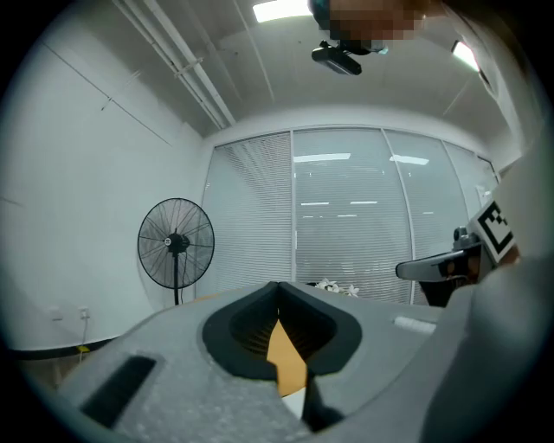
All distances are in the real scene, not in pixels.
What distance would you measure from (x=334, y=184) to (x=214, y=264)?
4.749 feet

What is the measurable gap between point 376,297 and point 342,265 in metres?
0.424

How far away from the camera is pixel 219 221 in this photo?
135.5 cm

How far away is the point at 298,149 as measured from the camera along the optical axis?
4.401ft

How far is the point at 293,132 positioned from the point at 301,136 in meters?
0.119

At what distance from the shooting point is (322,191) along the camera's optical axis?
1.167 meters

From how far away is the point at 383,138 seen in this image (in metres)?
1.131

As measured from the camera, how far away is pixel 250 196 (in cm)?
133.4

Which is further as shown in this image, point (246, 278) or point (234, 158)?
point (234, 158)

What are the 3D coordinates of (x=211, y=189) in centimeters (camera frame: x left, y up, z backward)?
(79.6, 35.4, -149.6)

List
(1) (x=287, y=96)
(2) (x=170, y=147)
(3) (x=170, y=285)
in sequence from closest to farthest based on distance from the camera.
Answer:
(3) (x=170, y=285) < (2) (x=170, y=147) < (1) (x=287, y=96)

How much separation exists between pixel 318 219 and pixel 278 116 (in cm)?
152.6

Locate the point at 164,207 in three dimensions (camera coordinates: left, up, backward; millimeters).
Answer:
(946, 89, -911)

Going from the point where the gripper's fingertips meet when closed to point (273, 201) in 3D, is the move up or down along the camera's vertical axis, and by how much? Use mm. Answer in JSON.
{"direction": "up", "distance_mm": 215}

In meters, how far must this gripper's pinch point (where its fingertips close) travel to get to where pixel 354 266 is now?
1.110

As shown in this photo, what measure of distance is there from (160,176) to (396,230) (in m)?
2.435

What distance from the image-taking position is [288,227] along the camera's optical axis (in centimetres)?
116.4

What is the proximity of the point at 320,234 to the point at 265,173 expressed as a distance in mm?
849

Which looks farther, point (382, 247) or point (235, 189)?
point (235, 189)

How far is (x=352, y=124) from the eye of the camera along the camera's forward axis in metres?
1.244

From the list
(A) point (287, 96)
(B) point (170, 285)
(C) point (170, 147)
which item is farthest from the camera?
(A) point (287, 96)

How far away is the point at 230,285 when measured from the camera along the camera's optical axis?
1.158 m

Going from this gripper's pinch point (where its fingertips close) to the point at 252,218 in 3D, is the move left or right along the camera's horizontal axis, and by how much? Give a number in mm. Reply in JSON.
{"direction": "left", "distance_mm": 243}

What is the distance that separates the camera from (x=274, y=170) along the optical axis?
4.413 ft

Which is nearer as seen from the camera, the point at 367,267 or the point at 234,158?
the point at 367,267

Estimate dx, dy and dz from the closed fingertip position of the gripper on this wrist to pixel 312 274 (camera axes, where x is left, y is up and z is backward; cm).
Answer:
(-29.8, -42.3, -90.5)

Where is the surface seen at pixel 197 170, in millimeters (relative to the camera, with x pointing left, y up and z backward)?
(1107, 663, -1626)
